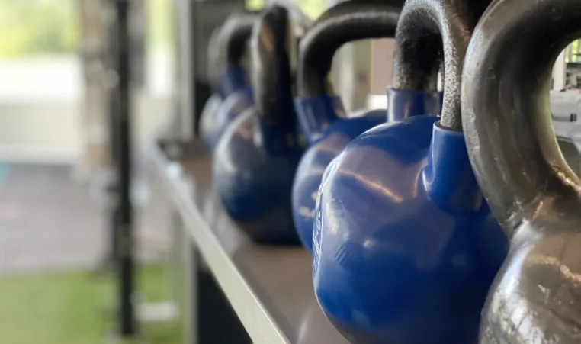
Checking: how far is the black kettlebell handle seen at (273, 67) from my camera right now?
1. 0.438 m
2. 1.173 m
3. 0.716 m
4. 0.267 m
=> 2
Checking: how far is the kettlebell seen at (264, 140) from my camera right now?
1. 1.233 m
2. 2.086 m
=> 1
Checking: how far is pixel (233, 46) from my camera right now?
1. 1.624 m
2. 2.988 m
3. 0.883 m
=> 1
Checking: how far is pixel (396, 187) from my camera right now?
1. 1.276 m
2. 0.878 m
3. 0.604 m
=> 2
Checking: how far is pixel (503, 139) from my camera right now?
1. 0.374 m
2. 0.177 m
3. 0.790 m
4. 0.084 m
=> 3
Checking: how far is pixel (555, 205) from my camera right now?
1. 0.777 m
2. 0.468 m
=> 1
